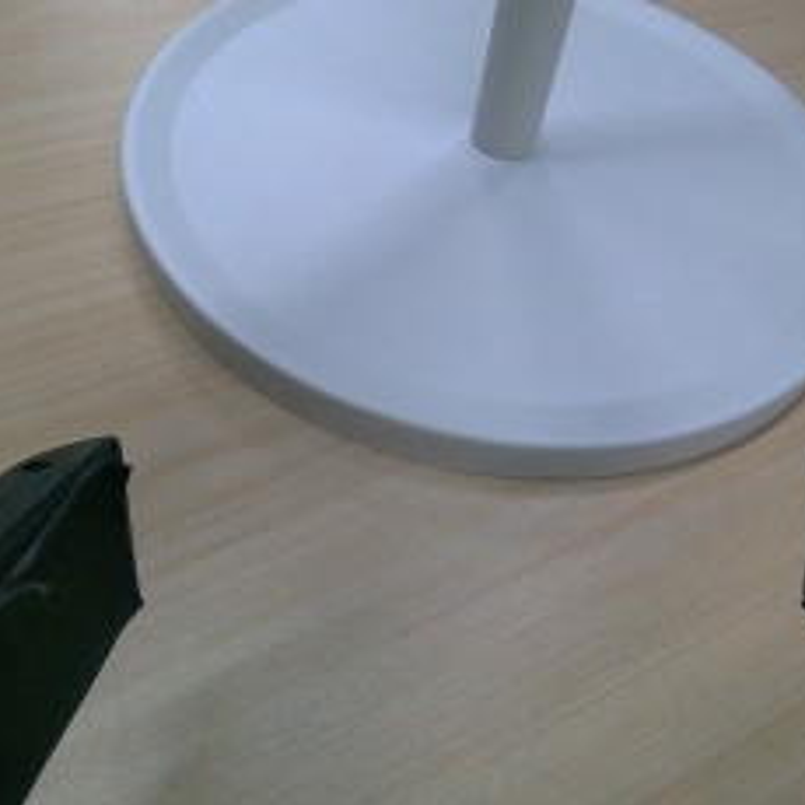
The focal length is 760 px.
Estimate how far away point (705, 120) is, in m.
0.230
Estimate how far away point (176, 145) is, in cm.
19.3
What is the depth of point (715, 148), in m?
0.222
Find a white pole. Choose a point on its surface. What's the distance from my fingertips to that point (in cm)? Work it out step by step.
Where the fingertips would meet: pixel (465, 464), depth ~ 11.2 cm
White pole: pixel (512, 120), depth ~ 19.8 cm
Ahead = object depth - fingertip depth = 19.8 - 11.2 = 8.6 cm
Right of the fingertips ~ 2.1 cm
Down from the fingertips ~ -8.5 cm
Total distance = sqrt(ahead**2 + right**2 + down**2) = sqrt(8.6**2 + 2.1**2 + (-8.5)**2) = 12.3 cm
